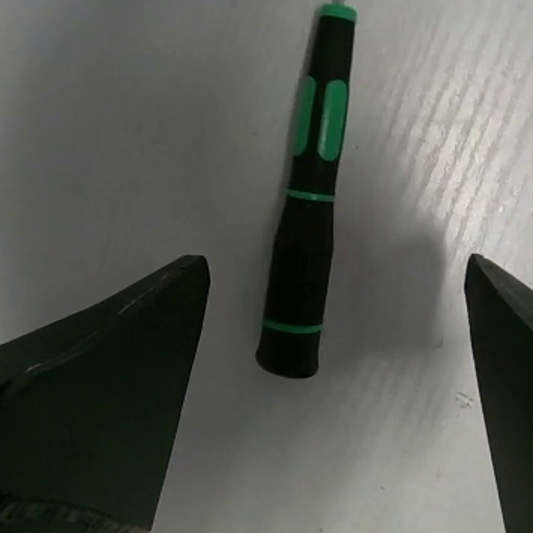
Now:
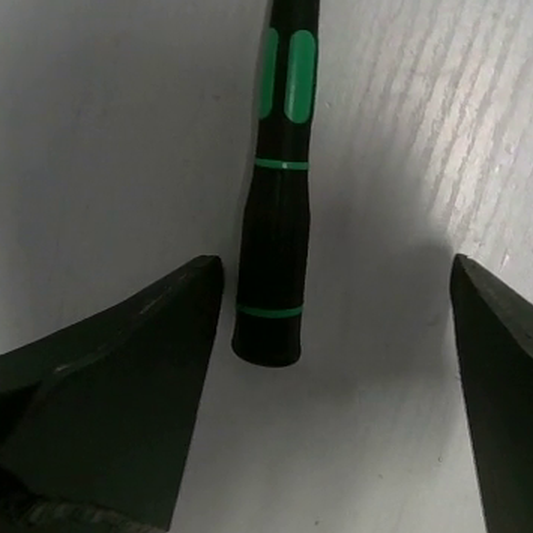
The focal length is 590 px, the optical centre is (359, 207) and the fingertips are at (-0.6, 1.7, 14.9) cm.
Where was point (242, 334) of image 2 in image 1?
[266, 347]
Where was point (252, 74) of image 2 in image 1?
[289, 115]
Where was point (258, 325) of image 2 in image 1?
[282, 339]
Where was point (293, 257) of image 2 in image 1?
[317, 279]
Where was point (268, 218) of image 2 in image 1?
[297, 244]
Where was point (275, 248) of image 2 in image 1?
[301, 270]
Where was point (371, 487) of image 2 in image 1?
[373, 498]
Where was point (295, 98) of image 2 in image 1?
[326, 138]
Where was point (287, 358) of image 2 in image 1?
[306, 371]
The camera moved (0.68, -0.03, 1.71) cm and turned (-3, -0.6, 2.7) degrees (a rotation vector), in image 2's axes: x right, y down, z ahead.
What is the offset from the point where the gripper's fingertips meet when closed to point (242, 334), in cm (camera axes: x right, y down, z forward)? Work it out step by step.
In image 1: (266, 347)
Lens distortion: small
With the camera's turn undone = (266, 347) rotated by (3, 0.6, -2.7) degrees = (279, 319)
Disparity in x = 279 - 242 = 37 px
Pixels from centre = 279 - 359 = -80 px
Depth = (focal length · move right - pixels from centre · move ahead) / disparity = (590 · 0.68 - (-80) · 1.71) / 37 = (401.2 - (-136.8)) / 37 = 538 / 37 = 14.5 cm
Right of the camera = (x - centre x) · depth / focal length = (242 - 359) · 14.5 / 590 = -2.9 cm
Down from the camera = (y - centre y) · depth / focal length = (334 - 207) · 14.5 / 590 = 3.1 cm
From the fingertips = (right, down, depth) - fingertips = (-2.9, 3.1, 14.5) - (-0.6, 1.7, 14.9) = (-2.3, 1.4, -0.4) cm
Would closing now pinch that exact spot? maybe
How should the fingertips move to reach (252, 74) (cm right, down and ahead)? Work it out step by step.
In image 1: (289, 115)
Lens distortion: small
With the camera's turn undone = (289, 115) rotated by (3, 0.6, -2.7) degrees = (290, 87)
Disparity in x = 290 - 252 = 38 px
Pixels from centre = 290 - 359 = -69 px
Depth = (focal length · move right - pixels from centre · move ahead) / disparity = (590 · 0.68 - (-69) · 1.71) / 38 = (401.2 - (-117.99)) / 38 = 519.19 / 38 = 13.7 cm
Right of the camera = (x - centre x) · depth / focal length = (252 - 359) · 13.7 / 590 = -2.5 cm
Down from the camera = (y - centre y) · depth / focal length = (74 - 207) · 13.7 / 590 = -3.1 cm
From the fingertips = (right, down, depth) - fingertips = (-2.5, -3.1, 13.7) - (-0.6, 1.7, 14.9) = (-1.9, -4.8, -1.2) cm
Would closing now pinch that exact spot? no
